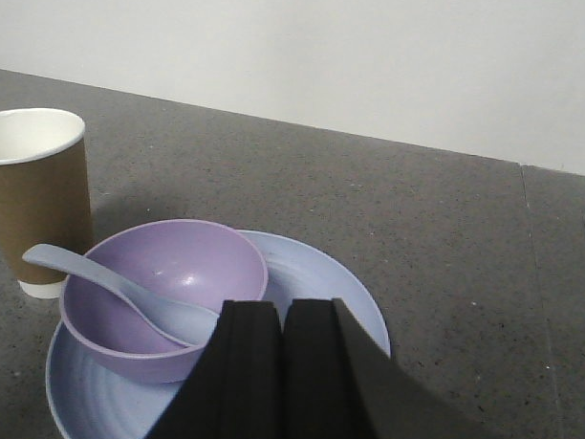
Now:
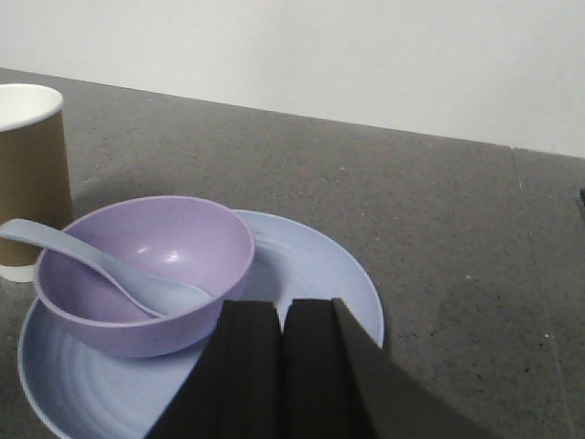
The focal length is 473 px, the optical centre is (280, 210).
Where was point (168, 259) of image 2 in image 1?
[185, 282]
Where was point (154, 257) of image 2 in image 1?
[171, 280]
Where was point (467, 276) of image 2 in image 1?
[473, 303]
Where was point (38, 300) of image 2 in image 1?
[62, 324]
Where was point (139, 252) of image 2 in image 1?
[156, 274]
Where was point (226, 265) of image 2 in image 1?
[239, 290]
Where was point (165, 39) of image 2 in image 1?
[180, 48]
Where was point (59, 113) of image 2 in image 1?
[82, 140]
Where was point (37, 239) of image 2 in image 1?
[61, 265]
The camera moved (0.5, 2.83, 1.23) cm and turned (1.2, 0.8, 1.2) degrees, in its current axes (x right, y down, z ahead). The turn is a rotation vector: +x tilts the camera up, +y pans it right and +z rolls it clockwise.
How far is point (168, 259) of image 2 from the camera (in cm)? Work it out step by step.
In image 1: (185, 282)
Lens distortion: small
With the camera's turn undone = (185, 282) rotated by (-1.2, -0.8, -1.2) degrees = (179, 294)
Disparity in y = 294 - 259 = 35 px
Pixels from centre = 294 - 210 = 84 px
Depth = (focal length * move down - pixels from centre * move ahead) / disparity = (473 * 2.83 - 84 * 1.23) / 35 = (1338.59 - 103.32) / 35 = 1235.27 / 35 = 35.3 cm
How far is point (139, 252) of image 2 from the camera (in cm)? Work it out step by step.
In image 1: (156, 274)
Lens distortion: small
With the camera's turn undone = (156, 274) rotated by (-1.2, -0.8, -1.2) degrees = (150, 287)
Disparity in y = 287 - 252 = 35 px
Pixels from centre = 287 - 210 = 77 px
Depth = (focal length * move down - pixels from centre * move ahead) / disparity = (473 * 2.83 - 77 * 1.23) / 35 = (1338.59 - 94.71) / 35 = 1243.88 / 35 = 35.5 cm
